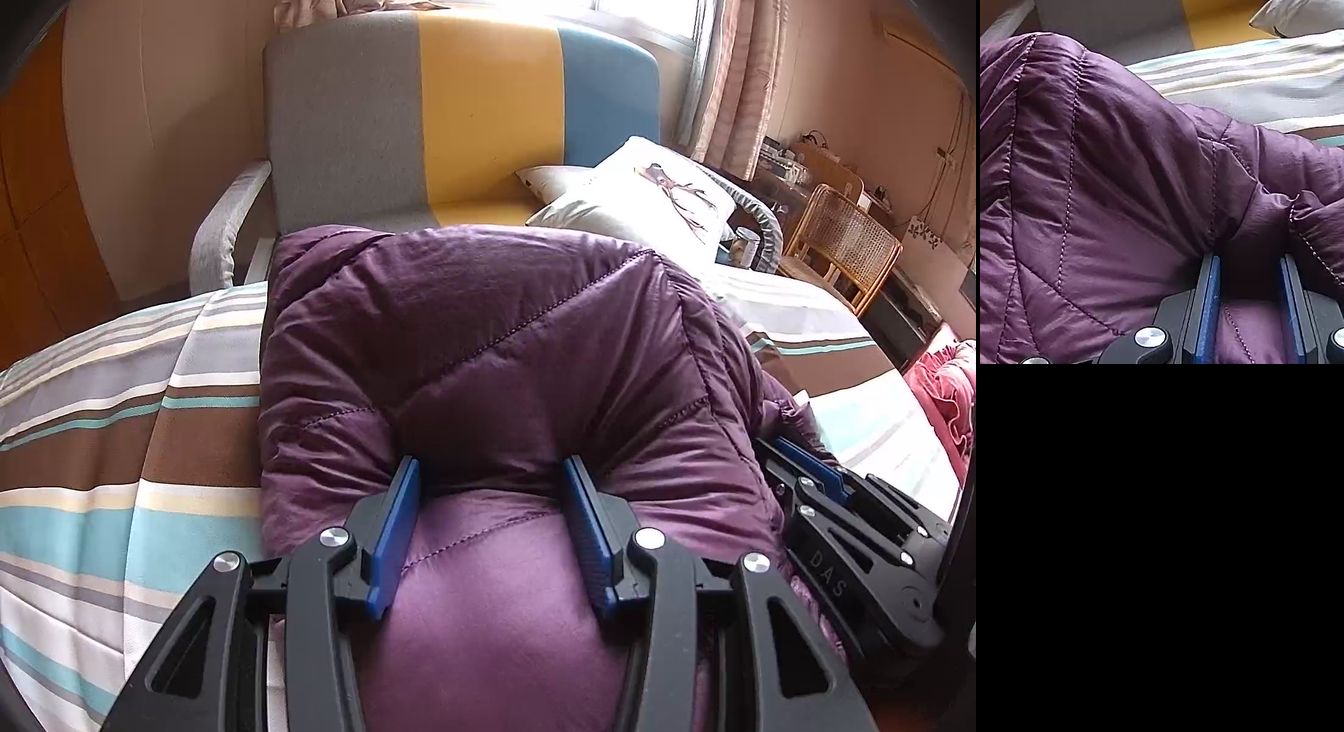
> Checking: how far is point <1207, 11> from my camera right now, in mm? Roughly is fine. Number only.
872
> Tell me how far into the scene point <984, 306> sits, measured from the camera. (Unit: mm) Roughly is fine. Number only.
110
> Is point <1277, 242> in excess of 200 millimeters from the lens? Return a boolean.
False
> If I drew a straight line from point <1207, 11> to point <1165, 169>, how long would it be, in mm? Roughly is fine. Number only.
862
> Is point <1233, 225> at less than 300 millimeters from the camera? Return a boolean.
True
> Estimate how far point <1105, 134> lies from point <1277, 242> in the physical scene. (Unit: mm) Roughly is fine. Number only.
68
